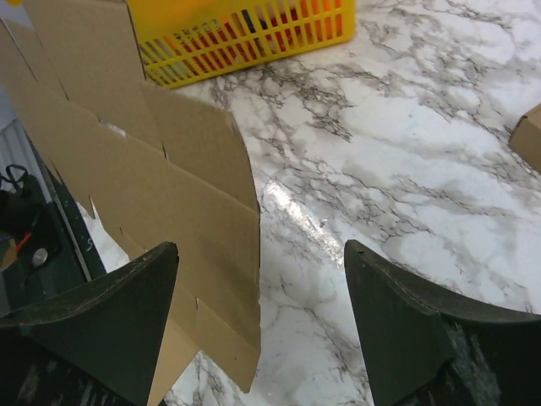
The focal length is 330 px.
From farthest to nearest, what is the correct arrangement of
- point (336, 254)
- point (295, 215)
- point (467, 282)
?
point (295, 215) > point (336, 254) > point (467, 282)

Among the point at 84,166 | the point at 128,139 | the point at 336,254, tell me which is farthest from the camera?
the point at 336,254

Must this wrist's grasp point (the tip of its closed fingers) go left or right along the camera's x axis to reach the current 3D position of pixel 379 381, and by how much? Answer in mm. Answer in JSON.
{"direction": "right", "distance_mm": 40}

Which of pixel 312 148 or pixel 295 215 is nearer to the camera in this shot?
pixel 295 215

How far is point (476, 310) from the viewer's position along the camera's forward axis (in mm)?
71

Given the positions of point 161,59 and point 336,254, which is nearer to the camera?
point 336,254

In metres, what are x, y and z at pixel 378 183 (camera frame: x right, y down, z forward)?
(0.128, -0.025, 0.401)

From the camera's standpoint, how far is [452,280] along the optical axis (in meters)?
0.336

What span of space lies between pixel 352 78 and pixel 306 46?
9.1 centimetres

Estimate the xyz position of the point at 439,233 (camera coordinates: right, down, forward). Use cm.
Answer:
(18.1, 3.1, 35.7)

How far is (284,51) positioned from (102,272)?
1.414ft

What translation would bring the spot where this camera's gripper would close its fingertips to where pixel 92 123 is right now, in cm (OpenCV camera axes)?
(-10.2, -6.8, 4.8)

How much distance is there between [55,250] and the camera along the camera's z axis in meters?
0.524

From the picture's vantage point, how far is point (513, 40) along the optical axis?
0.417m

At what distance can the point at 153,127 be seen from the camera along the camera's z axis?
0.471 feet

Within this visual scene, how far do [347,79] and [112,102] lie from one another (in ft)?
1.274

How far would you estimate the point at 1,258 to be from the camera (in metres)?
0.553

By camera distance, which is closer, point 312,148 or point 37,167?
point 312,148

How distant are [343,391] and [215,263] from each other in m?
0.244

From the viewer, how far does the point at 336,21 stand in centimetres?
46.2

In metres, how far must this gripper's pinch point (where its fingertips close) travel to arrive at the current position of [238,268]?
0.015

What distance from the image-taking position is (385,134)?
0.423 metres

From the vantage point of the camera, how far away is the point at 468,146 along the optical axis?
1.258 feet

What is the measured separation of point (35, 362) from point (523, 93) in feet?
1.635

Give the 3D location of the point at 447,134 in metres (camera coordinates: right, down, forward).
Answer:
(0.211, -0.085, 0.398)

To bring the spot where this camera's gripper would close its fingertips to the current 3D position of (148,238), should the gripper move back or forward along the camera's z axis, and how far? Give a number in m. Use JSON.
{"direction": "forward", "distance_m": 0.077}

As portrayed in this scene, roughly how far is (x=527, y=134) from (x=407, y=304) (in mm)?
353
